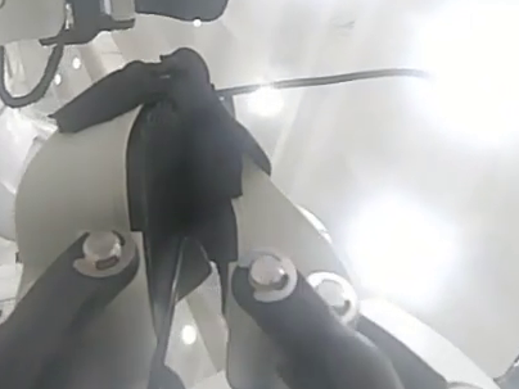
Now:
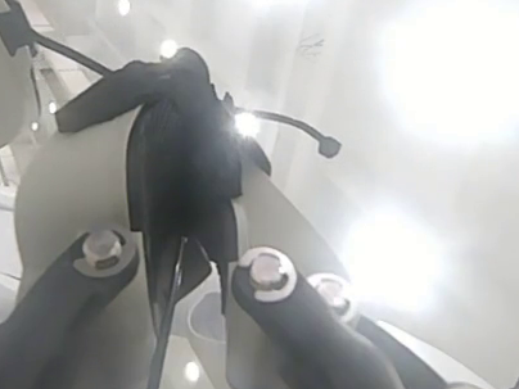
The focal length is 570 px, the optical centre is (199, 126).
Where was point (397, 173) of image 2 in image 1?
[413, 162]
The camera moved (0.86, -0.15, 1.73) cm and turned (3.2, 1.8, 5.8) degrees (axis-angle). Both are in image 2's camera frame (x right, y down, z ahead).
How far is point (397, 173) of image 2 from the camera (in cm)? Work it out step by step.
Same point in image 1: (413, 162)
Lens distortion: small
With the camera's turn undone = (413, 162) rotated by (-3.2, -1.8, -5.8) degrees = (398, 173)
Disparity in x = 398 - 397 = 1 px, too small to triangulate
Depth by eye ≈ 434.4 cm
